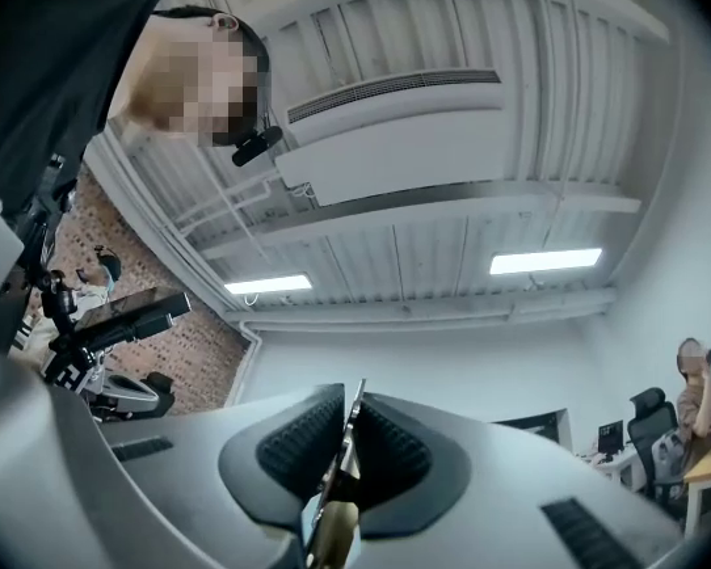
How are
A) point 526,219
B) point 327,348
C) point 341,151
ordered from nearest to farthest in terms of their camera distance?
point 341,151 < point 526,219 < point 327,348

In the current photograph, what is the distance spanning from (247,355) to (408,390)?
2.453 metres

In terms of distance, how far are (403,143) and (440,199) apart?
50.4cm

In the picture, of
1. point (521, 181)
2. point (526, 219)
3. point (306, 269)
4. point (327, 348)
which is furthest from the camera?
point (327, 348)

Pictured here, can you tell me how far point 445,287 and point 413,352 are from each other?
3.064ft

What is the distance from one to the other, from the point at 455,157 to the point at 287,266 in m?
2.184

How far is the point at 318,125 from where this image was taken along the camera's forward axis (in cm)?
101.6

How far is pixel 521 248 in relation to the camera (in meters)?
1.788

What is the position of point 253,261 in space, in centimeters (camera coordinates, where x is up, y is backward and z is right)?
(29.5, -238.0, -132.3)

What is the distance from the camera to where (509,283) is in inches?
86.78

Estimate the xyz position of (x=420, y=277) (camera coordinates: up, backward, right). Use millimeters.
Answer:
(86, -2343, 794)

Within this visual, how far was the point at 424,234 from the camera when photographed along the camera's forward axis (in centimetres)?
187.5

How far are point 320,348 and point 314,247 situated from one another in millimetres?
1539

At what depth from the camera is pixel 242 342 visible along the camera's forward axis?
3.017m

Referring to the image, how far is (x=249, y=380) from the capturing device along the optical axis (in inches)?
106.04

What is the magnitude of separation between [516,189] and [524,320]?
1.460 metres

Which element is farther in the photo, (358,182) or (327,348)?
(327,348)

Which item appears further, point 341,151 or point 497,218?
point 497,218

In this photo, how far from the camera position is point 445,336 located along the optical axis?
8.142 feet

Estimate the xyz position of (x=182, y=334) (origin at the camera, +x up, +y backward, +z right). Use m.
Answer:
(-0.684, -2.059, -2.266)

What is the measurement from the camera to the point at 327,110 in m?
0.925

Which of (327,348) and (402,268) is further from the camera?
(327,348)

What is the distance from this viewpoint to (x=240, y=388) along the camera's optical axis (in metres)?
2.423
